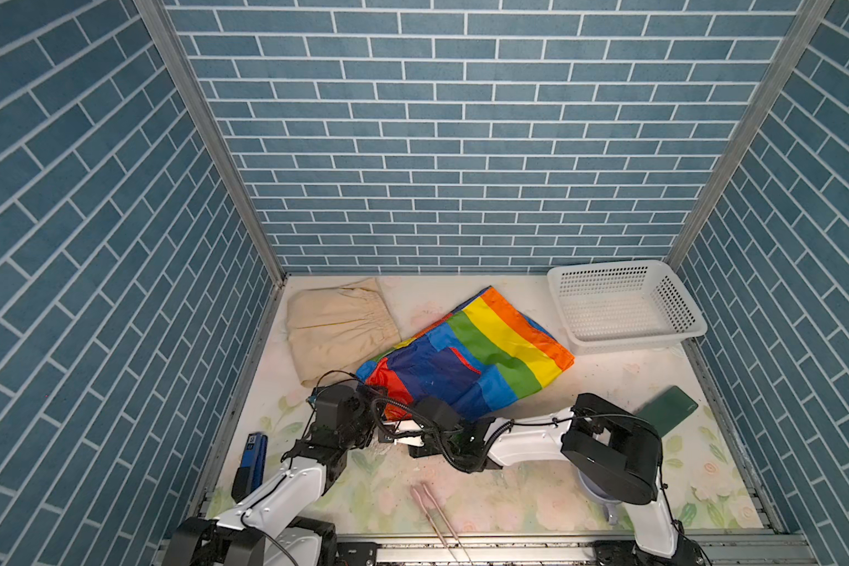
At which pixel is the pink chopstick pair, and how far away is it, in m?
(433, 502), 0.798 m
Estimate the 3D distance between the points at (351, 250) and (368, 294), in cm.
18.0
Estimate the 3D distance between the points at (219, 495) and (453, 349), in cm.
59.3
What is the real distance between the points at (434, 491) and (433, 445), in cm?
12.9
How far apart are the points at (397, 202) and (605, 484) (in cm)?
83.9
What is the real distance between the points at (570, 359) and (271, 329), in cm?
79.6
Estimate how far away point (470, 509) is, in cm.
82.0
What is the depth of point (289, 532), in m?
0.631
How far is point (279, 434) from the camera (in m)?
0.919
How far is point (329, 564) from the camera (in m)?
0.673
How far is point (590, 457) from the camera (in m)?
0.497
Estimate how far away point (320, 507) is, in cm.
82.0
